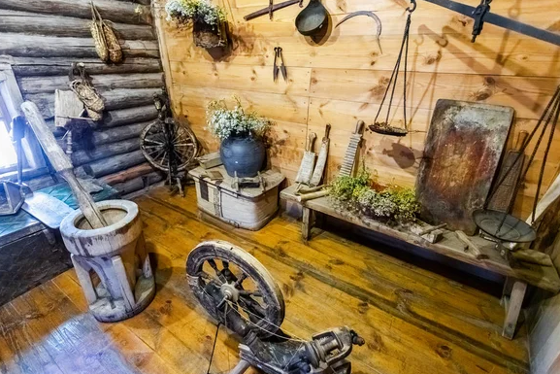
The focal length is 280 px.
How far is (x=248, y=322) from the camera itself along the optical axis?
1299 millimetres

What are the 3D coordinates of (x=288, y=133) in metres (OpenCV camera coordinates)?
(0.08, -0.48, 2.54)

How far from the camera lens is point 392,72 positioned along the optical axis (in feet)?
6.13

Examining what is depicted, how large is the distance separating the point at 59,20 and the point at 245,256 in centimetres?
261

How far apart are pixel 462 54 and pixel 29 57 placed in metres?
3.10

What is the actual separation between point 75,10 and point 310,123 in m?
2.22

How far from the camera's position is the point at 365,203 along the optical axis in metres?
1.90

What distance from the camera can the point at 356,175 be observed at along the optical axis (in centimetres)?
226

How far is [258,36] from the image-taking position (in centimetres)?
239

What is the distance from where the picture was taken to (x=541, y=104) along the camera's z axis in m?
1.53

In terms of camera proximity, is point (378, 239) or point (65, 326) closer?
point (65, 326)

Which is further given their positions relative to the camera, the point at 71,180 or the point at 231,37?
the point at 231,37

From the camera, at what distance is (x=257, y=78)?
8.36 ft

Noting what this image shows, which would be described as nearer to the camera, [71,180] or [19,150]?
[71,180]

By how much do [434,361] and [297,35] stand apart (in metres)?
2.29

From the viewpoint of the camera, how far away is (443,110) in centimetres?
177

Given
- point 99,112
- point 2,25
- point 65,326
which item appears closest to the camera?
point 65,326

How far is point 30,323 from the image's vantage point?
1.65 m

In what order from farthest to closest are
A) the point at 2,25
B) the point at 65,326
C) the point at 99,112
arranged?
the point at 99,112, the point at 2,25, the point at 65,326

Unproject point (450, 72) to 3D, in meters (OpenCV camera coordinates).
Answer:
(1.02, -0.69, 1.71)

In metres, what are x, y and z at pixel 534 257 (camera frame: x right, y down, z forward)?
(1.42, 0.40, 1.60)

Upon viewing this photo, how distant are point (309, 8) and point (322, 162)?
1.13 meters

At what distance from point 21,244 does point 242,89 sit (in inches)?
79.7
